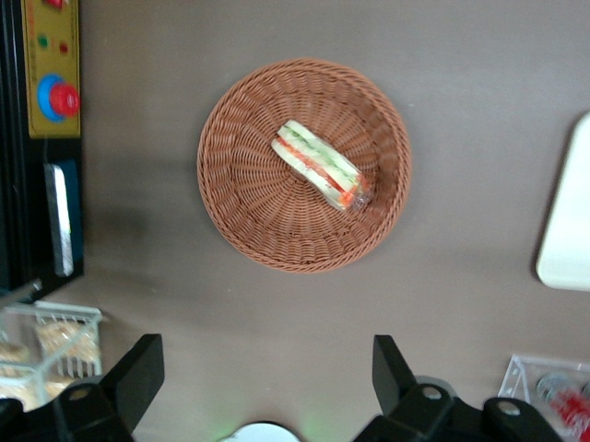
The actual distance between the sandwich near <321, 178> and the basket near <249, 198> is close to 15.3 cm.
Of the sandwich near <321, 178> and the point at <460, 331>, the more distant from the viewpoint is the point at <460, 331>.
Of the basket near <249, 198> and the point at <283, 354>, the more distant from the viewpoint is the point at <283, 354>.
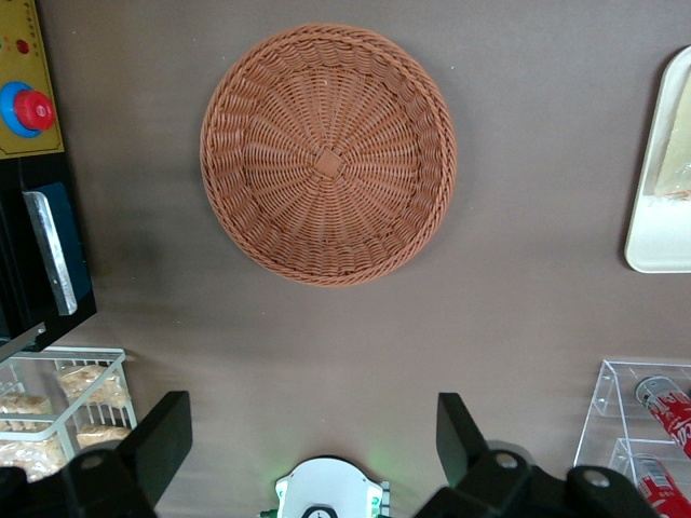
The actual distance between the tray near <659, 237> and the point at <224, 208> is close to 54.6 cm.
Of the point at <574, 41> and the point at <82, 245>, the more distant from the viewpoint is the point at <82, 245>.
